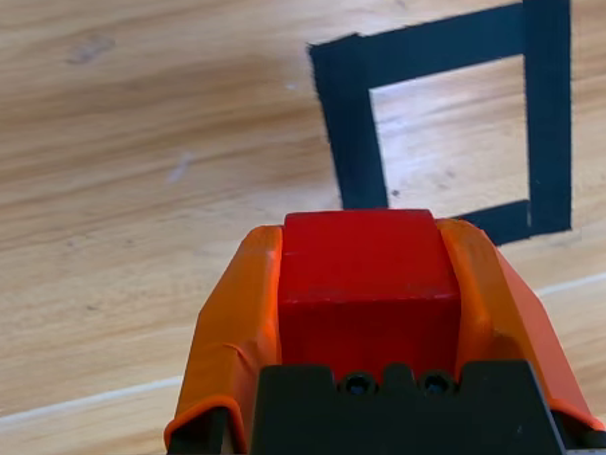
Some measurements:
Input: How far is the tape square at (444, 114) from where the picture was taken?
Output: Approx. 8.2in.
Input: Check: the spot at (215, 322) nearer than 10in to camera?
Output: Yes.
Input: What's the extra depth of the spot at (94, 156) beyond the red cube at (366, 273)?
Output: Approx. 3.4in.
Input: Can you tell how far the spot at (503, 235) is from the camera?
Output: Approx. 9.2in.
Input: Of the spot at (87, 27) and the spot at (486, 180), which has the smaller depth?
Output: The spot at (87, 27).
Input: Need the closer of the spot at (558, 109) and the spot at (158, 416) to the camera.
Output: The spot at (558, 109).
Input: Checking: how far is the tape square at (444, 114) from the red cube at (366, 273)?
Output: Approx. 4.5in.
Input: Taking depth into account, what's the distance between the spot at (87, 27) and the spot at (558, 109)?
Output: Approx. 7.2in.
